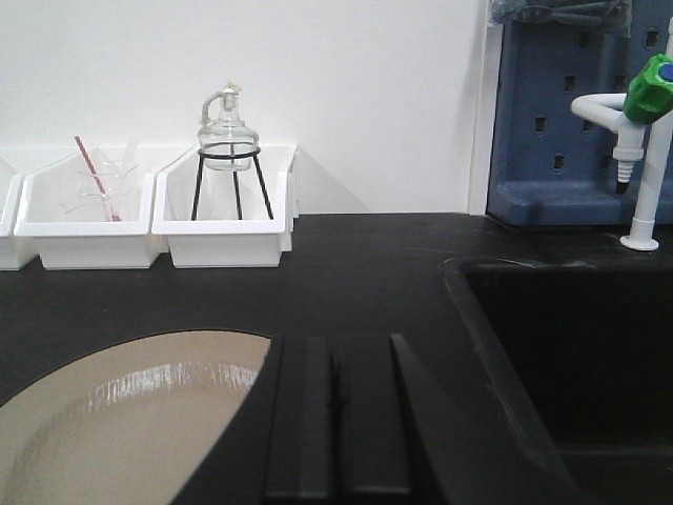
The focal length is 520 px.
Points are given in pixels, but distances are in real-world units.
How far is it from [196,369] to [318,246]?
0.346 metres

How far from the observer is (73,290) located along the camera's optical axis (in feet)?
1.932

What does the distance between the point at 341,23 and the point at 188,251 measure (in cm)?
38.6

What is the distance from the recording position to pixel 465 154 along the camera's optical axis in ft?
2.638

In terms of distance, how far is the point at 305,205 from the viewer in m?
0.836

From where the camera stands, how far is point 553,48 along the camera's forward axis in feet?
2.355

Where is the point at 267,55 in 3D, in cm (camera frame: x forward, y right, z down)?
(75.5, -9.9, -26.1)

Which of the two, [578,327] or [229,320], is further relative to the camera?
[578,327]

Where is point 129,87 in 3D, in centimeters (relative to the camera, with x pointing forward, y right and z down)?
(77.3, -30.4, -21.9)

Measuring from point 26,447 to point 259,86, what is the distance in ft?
1.908

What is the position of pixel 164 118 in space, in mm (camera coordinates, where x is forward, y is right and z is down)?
(789, -259, -177)

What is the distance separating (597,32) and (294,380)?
0.772m

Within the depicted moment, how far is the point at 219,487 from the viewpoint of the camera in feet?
0.225

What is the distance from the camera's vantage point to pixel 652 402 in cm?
68.7

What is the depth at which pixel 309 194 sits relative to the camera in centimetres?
82.9

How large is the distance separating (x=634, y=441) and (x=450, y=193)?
0.422 metres

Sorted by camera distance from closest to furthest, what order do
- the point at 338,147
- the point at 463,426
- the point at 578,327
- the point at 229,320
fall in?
the point at 463,426, the point at 229,320, the point at 578,327, the point at 338,147

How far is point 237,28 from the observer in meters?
0.744

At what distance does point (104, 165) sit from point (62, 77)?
0.472 feet

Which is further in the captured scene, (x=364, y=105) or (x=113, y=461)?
(x=364, y=105)

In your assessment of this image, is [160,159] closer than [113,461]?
No

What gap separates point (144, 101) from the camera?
0.780m

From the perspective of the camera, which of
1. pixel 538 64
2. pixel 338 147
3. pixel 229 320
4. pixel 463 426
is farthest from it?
pixel 338 147
